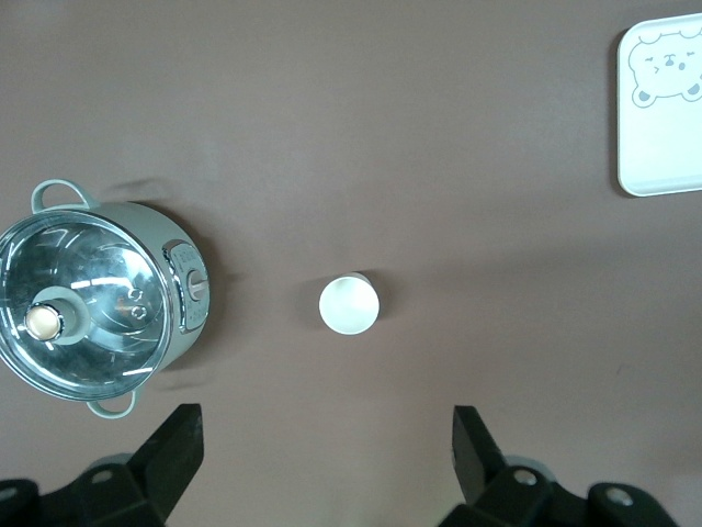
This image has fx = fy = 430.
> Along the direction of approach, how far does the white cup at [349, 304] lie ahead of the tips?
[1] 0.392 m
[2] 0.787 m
1
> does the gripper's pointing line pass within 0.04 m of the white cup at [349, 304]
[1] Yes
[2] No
1
